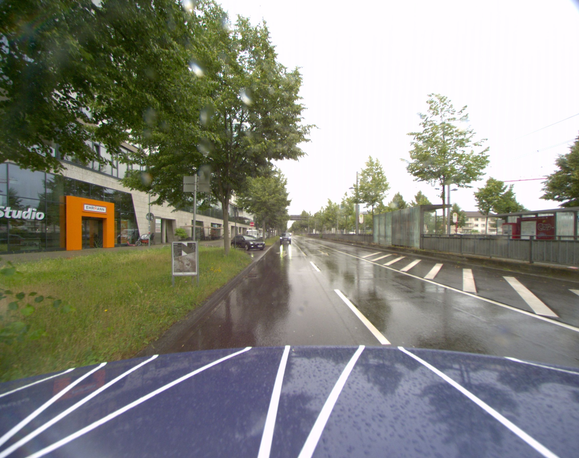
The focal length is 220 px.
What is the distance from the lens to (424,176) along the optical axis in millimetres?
11249

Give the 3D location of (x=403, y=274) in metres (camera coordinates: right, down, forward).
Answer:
(4.40, 1.76, 8.48)

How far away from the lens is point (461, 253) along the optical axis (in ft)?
33.5

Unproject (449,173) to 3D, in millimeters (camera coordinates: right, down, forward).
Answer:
(7522, -2583, 10520)

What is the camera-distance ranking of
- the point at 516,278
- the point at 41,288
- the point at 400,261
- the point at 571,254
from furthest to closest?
the point at 400,261 → the point at 516,278 → the point at 571,254 → the point at 41,288

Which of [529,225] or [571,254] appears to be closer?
[571,254]

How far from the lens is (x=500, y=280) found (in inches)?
282

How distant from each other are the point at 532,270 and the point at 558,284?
3.76ft

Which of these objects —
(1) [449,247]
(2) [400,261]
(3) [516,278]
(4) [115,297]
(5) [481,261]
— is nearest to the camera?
(4) [115,297]

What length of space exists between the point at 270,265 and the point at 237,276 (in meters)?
3.77

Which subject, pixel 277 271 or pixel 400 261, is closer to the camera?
pixel 277 271

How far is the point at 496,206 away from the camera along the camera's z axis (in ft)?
67.7

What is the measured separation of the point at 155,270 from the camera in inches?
310

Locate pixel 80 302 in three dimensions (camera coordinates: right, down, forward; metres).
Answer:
(-3.66, 1.29, 3.78)

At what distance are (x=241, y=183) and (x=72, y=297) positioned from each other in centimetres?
903

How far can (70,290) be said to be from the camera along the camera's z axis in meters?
4.82

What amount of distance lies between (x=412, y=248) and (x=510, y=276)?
23.0 feet

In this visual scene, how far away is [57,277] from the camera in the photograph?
6492 mm

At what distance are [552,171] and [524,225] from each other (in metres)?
11.9

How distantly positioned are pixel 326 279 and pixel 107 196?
3733 cm

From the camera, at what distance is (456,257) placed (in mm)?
10387

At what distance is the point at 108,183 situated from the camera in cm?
2000

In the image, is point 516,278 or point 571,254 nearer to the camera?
point 571,254
